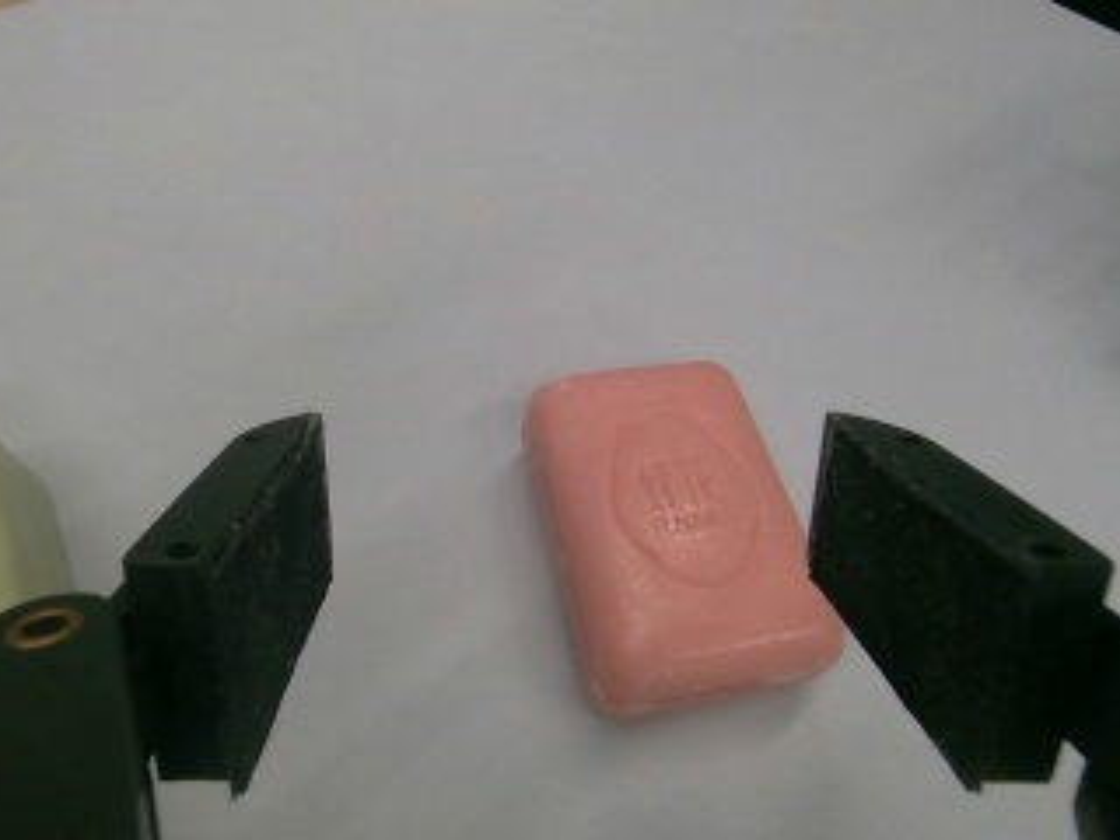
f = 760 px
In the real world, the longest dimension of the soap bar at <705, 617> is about 7cm.
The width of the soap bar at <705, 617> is 5cm.
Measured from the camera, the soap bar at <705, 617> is 15cm away.
